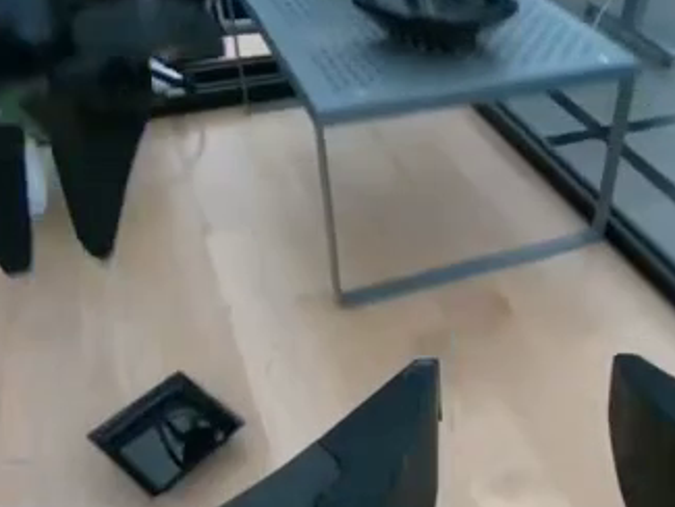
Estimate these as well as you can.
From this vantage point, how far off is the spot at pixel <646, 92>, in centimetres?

Approximately 259.6 cm

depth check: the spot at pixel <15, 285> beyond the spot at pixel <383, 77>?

Yep

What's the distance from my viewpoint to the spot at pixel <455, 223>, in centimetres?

Approximately 55.8 cm

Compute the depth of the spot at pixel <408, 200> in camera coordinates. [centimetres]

Approximately 58.8 cm

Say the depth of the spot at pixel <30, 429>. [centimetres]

Approximately 42.6 cm

